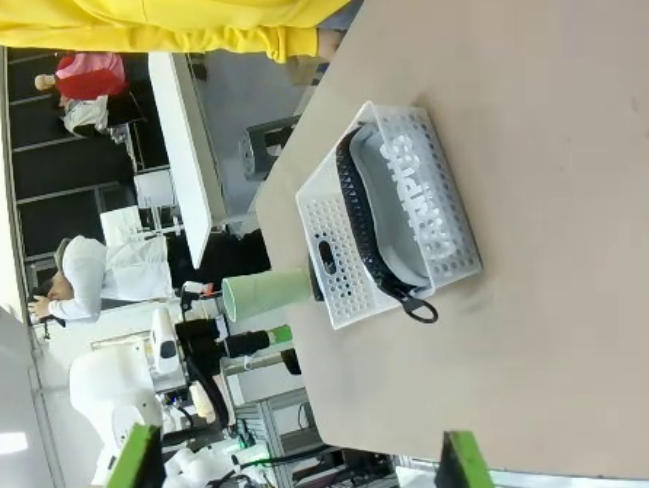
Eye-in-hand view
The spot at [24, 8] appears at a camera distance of 53.9 cm.
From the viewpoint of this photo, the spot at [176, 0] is 59.3 cm away.
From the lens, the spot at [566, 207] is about 42.2 cm away.
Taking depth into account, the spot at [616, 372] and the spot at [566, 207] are 14.3 cm apart.
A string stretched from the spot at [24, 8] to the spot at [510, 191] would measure 59.5 cm.
